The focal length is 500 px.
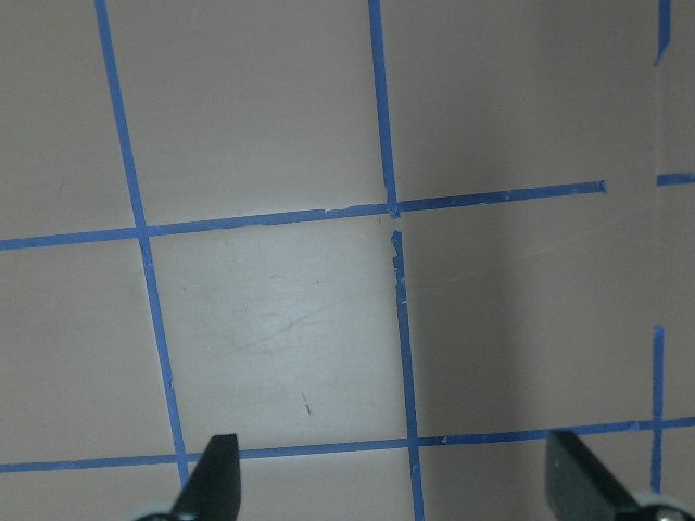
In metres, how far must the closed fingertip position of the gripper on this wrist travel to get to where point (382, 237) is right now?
0.32

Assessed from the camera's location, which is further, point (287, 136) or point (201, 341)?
point (201, 341)

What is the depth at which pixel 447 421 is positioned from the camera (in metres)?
0.51

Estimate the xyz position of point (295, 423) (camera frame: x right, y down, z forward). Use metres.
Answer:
(-0.056, 0.165, 0.513)

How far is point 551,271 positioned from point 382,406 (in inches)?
8.23

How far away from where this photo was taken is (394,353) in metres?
0.49

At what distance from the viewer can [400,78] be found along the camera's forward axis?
17.53 inches

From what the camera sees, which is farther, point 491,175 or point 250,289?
point 250,289

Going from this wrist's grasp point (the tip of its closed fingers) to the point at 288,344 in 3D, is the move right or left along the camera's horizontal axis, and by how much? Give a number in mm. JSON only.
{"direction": "left", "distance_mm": 74}

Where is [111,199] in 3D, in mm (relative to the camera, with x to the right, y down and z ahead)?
(-227, -60, 477)

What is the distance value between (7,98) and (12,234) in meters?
0.13

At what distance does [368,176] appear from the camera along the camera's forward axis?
0.46 metres

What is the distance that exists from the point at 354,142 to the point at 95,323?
0.31 m

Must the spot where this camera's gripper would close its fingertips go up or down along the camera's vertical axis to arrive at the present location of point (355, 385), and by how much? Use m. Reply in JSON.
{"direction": "down", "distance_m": 0.066}

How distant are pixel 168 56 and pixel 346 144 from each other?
0.18 metres

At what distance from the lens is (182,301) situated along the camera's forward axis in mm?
493

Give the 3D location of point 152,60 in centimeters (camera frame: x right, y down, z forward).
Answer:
(-17.7, -18.2, 45.1)

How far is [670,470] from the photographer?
0.51 meters

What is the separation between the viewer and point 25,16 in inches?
17.66

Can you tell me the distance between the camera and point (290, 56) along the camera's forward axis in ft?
1.46

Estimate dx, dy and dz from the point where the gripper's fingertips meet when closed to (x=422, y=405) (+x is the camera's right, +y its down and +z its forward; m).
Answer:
(0.060, 0.085, 0.343)

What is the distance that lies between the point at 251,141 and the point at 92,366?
0.28 m

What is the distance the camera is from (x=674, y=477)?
0.51 meters

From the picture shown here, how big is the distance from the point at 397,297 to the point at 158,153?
0.26 meters

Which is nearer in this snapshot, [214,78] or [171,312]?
[214,78]
